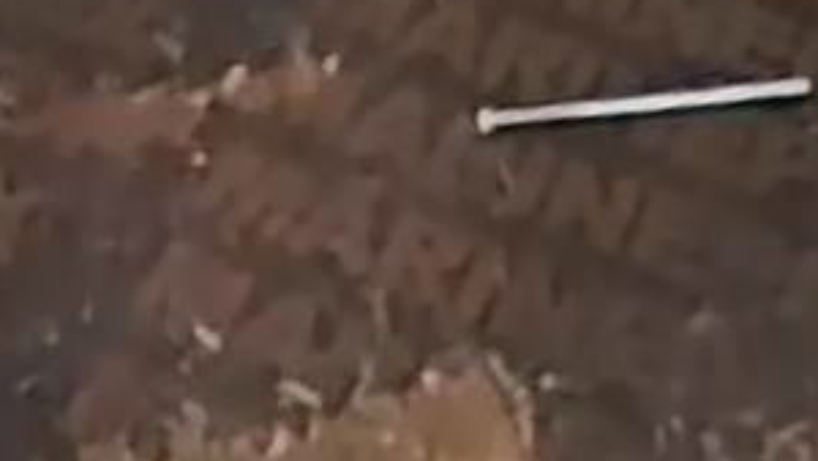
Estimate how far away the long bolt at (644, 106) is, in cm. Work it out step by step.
Opposite edges: (475, 123), (813, 87)
Actual size ~ 12.7 cm
Size in pixels = sqrt((813 - 475)**2 + (123 - 87)**2) = 340 px
Focal length ~ 2150 px
Distance from the camera = focal length * actual size / size in pixels = 2150 * 12.7 / 340 = 80.3 cm
